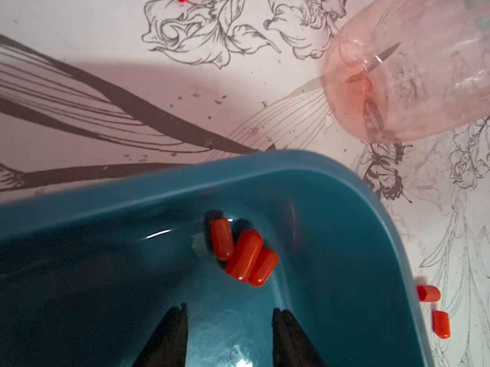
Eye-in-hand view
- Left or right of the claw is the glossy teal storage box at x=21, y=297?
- Left.
